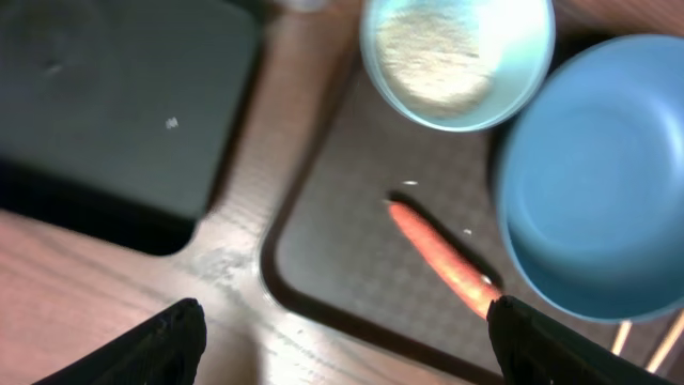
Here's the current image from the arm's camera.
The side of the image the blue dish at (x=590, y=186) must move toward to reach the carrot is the left.
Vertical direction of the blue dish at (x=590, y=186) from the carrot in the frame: up
